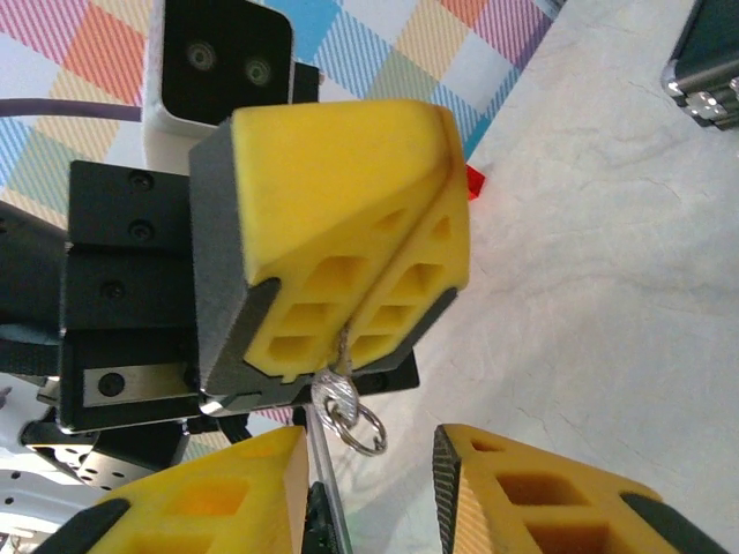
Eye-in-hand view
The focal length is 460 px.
Depth reading at the key near column 343, row 384? Tell me briefly.

Approximately 0.10 metres.

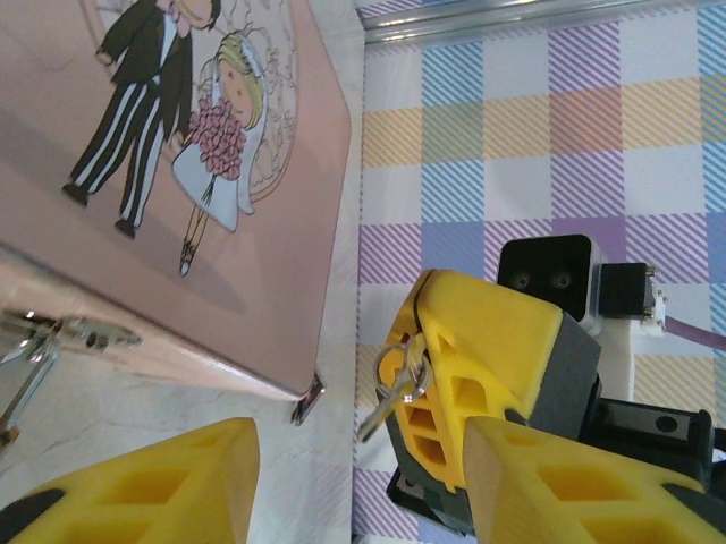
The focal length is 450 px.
Depth reading at the key near column 391, row 397? Tell me briefly.

Approximately 0.13 metres.

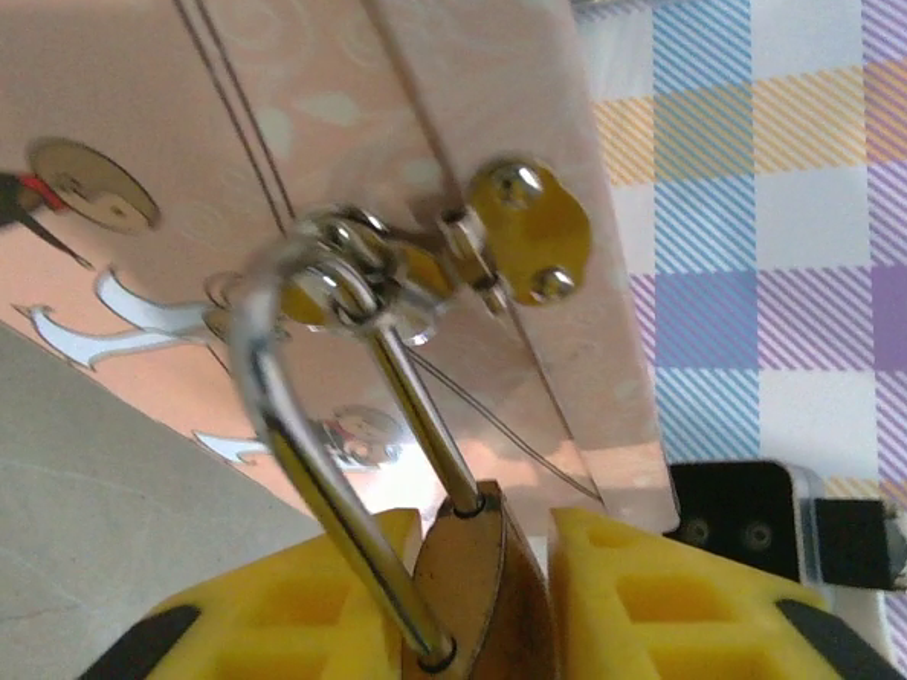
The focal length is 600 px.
Depth reading at the padlock near column 481, row 566? Tell me briefly.

Approximately 0.08 metres.

